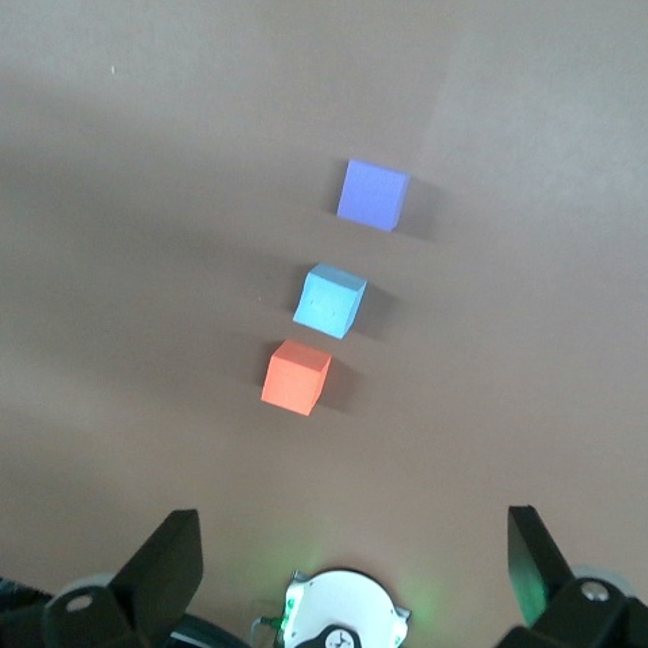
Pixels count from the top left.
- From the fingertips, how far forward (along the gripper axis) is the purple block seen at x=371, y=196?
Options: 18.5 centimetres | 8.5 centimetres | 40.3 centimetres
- 40.3 centimetres
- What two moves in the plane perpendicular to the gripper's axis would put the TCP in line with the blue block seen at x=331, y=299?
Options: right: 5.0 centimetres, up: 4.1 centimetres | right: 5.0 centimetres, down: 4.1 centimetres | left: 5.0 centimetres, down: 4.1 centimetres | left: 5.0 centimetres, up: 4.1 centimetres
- left: 5.0 centimetres, up: 4.1 centimetres
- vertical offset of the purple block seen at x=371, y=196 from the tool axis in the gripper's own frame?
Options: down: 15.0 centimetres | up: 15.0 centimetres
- up: 15.0 centimetres
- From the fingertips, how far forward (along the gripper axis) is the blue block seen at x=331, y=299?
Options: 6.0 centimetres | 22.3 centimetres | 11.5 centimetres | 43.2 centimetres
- 43.2 centimetres
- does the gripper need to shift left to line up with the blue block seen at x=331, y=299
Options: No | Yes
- Yes
